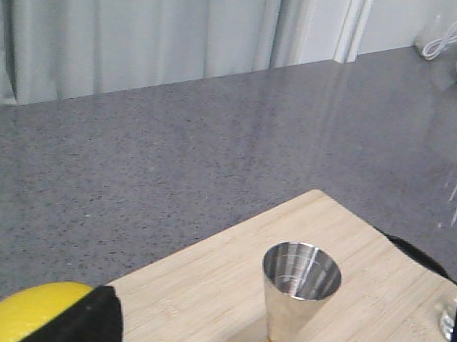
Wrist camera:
Prompt: how far till the fingertips are even with the lemon
1: 0.133 meters
2: 0.289 meters
Response: 1

Prompt: With a tolerance of 0.05 meters, is the gripper pointed at the steel jigger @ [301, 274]?
1: Yes
2: No
Response: 2

Prompt: For alignment with the lemon, would you move the gripper left or right?
1: left
2: right
Response: 1

Prompt: What forward distance along the gripper's axis separates the fingertips from the steel jigger?
1: 0.588 meters
2: 0.303 meters
3: 0.156 meters
Response: 3

